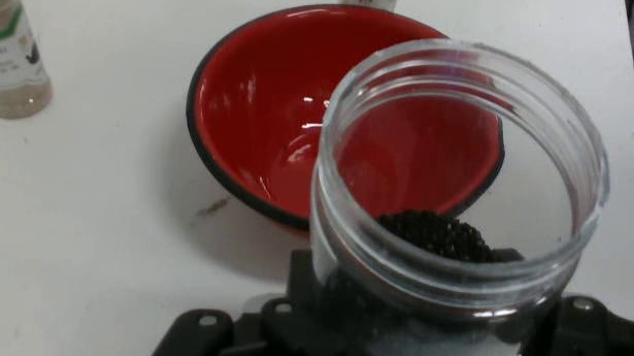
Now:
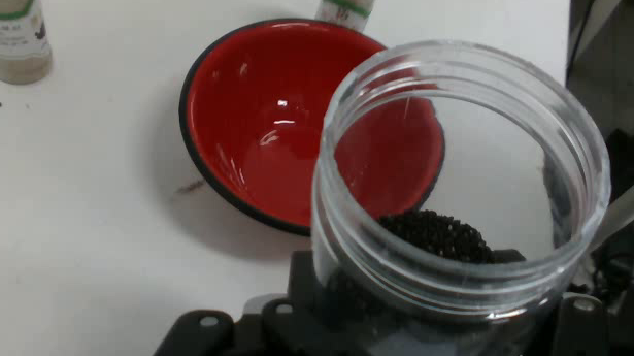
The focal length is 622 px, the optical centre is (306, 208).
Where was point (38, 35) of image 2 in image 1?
[30, 59]
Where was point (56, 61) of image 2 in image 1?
[55, 92]
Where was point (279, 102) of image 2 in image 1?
[305, 100]
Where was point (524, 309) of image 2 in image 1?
moved
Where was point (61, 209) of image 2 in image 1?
[65, 246]
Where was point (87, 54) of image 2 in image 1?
[89, 80]
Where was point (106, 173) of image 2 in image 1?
[115, 202]
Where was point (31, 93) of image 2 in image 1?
[29, 126]
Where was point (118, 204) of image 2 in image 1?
[129, 234]
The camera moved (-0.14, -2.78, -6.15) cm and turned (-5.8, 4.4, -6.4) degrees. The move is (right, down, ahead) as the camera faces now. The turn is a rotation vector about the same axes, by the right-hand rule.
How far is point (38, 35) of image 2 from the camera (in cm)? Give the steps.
Match in image 1: (30, 59)
Lens distortion: small
Corrected for the turn = (30, 59) rotated by (5.8, -4.4, 6.4) degrees = (-16, -52)
Shift in y = -52 − 35 = -87 px
Pixels from centre = -52 − 208 = -260 px
Depth = (focal length × move down − pixels from centre × move ahead) / shift = (622 × (-2.78) − (-260) × (-6.15)) / (-87) = (-1729.16 − 1599) / (-87) = -3328.16 / (-87) = 38.3 cm
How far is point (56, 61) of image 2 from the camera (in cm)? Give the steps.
Match in image 1: (55, 92)
Lens distortion: small
Corrected for the turn = (55, 92) rotated by (5.8, -4.4, 6.4) degrees = (9, -12)
Shift in y = -12 − 61 = -73 px
Pixels from centre = -12 − 208 = -220 px
Depth = (focal length × move down − pixels from centre × move ahead) / shift = (622 × (-2.78) − (-220) × (-6.15)) / (-73) = (-1729.16 − 1353) / (-73) = -3082.16 / (-73) = 42.2 cm
